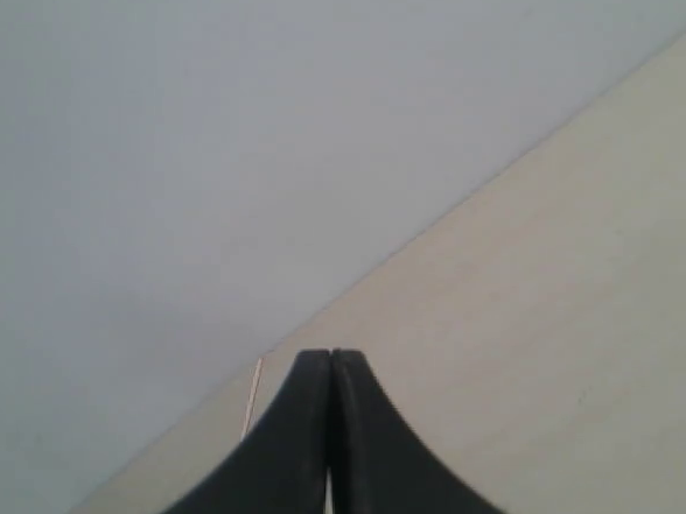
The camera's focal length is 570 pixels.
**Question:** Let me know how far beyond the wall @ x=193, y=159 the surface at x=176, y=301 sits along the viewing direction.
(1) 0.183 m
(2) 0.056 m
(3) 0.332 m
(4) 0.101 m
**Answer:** (4)

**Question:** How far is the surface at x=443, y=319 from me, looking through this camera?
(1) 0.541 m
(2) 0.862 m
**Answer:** (1)

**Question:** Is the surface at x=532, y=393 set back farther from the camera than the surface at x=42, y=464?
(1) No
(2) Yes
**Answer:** (1)

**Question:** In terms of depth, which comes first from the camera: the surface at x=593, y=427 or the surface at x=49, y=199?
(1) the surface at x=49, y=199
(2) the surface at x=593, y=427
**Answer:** (2)

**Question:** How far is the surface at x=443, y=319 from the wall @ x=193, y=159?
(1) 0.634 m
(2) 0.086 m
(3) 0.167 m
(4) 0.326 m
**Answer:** (4)

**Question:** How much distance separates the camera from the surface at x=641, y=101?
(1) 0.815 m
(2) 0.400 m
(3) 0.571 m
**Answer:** (3)

